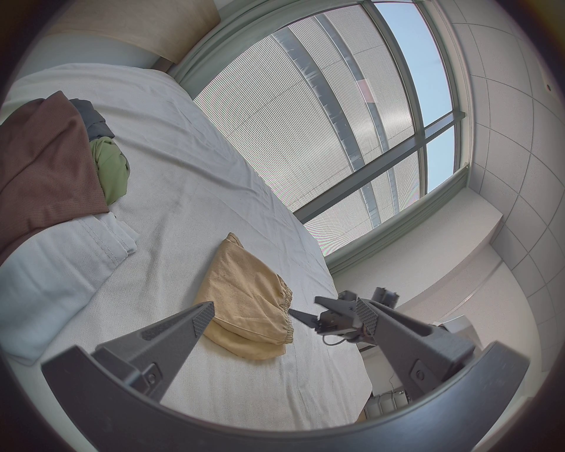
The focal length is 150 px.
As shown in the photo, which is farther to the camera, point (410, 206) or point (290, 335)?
point (410, 206)

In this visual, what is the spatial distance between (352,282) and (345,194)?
1.219 meters

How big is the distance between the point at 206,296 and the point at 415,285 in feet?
7.264

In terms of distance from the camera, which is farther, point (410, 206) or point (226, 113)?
point (410, 206)

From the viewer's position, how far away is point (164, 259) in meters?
0.218

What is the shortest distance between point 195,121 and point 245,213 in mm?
553

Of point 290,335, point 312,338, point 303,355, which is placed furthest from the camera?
point 312,338

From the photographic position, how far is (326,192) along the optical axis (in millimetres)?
1465

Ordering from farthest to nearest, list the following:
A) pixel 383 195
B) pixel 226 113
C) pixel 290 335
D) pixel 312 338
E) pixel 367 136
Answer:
1. pixel 383 195
2. pixel 367 136
3. pixel 226 113
4. pixel 312 338
5. pixel 290 335

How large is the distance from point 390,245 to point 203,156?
2.306 m

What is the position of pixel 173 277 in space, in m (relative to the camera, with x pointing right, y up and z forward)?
(-0.183, -0.086, 0.216)

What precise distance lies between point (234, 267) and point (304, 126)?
3.777 feet

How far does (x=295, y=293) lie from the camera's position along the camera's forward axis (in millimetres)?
549

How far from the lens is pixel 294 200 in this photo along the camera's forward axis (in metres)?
1.447

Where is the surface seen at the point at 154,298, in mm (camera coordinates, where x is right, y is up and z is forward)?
(-188, -105, 171)

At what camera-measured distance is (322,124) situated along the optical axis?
1037 mm

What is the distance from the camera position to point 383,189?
1436mm

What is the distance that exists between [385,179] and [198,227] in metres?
1.717

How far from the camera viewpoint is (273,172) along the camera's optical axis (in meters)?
1.234

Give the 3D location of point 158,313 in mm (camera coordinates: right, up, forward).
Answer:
(-179, -124, 163)

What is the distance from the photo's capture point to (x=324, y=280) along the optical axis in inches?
40.16

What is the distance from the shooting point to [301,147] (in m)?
1.138
